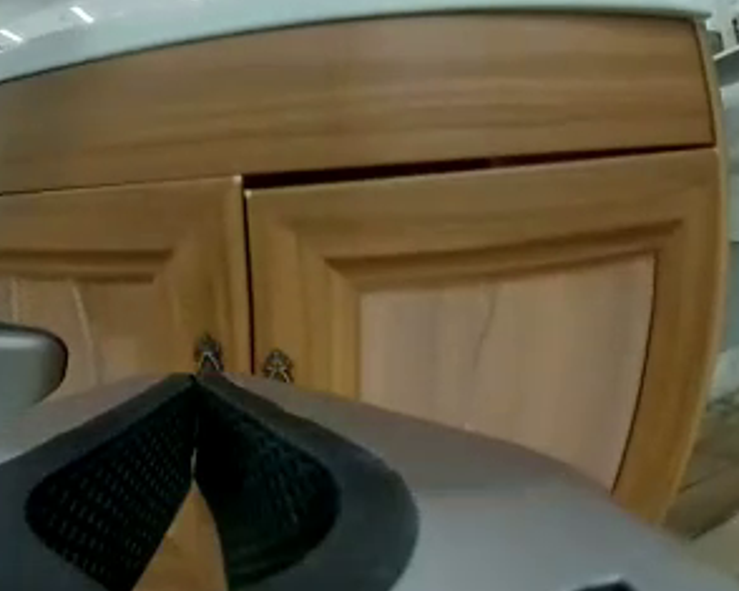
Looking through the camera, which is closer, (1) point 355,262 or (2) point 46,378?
(2) point 46,378

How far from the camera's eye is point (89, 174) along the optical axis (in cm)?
14.8

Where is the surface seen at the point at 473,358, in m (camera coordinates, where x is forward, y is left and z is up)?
(0.207, -0.052, -0.032)

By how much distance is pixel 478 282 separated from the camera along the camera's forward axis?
0.193 m

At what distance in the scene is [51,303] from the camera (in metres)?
0.166

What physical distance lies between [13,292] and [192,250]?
0.415 ft

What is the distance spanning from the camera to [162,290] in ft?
0.562

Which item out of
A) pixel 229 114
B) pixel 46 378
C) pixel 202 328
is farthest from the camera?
pixel 202 328

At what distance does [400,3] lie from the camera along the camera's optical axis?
151 mm

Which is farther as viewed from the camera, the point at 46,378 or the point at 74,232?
the point at 74,232

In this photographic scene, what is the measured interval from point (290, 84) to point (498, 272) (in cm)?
13.3

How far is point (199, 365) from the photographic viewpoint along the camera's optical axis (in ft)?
0.600

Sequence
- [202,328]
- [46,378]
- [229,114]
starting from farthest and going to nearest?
[202,328] > [229,114] > [46,378]

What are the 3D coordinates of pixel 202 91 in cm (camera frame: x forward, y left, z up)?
(14.7, 7.4, 9.5)

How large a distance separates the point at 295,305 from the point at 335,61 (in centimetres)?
11.7

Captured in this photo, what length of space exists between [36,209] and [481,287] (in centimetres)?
23.8

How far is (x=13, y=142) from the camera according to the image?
0.436 ft

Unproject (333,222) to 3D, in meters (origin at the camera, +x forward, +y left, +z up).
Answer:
(0.175, 0.016, 0.033)

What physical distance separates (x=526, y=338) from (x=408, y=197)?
3.64 inches

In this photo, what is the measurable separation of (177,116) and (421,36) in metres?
0.126

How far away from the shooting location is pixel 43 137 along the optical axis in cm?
13.6

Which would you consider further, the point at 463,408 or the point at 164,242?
the point at 463,408

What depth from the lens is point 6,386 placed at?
99mm
